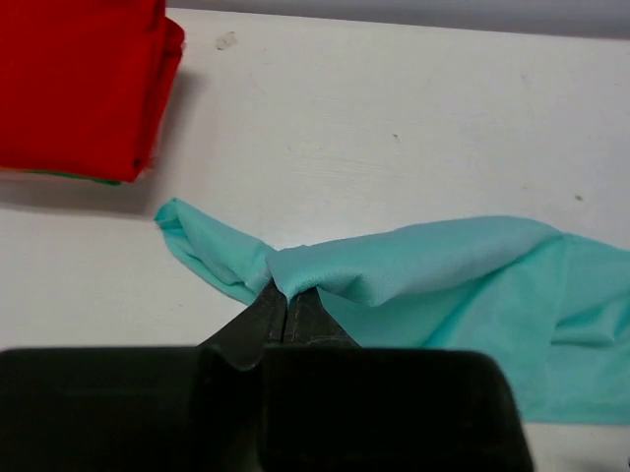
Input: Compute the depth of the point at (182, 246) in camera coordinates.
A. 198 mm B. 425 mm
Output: B
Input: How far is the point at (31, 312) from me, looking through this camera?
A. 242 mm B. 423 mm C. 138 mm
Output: B
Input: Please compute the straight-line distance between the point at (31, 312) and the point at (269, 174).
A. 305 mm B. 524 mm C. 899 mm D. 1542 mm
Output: A
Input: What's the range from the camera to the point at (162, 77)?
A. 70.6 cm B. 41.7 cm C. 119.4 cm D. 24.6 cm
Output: B
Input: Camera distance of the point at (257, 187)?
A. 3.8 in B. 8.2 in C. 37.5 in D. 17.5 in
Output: D
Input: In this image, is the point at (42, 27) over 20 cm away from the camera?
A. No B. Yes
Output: B
